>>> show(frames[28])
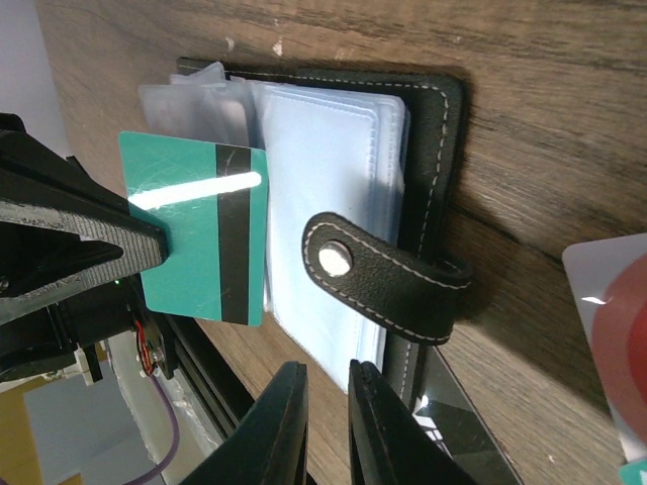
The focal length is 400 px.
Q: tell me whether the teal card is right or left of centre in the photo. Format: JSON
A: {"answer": "left"}
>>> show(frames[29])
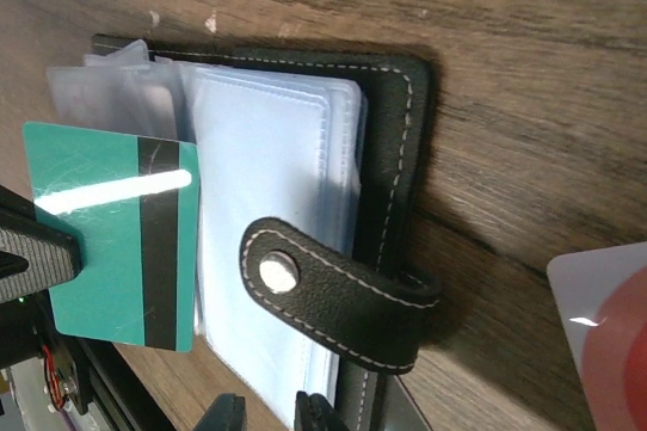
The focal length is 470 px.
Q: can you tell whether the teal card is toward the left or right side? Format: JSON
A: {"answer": "left"}
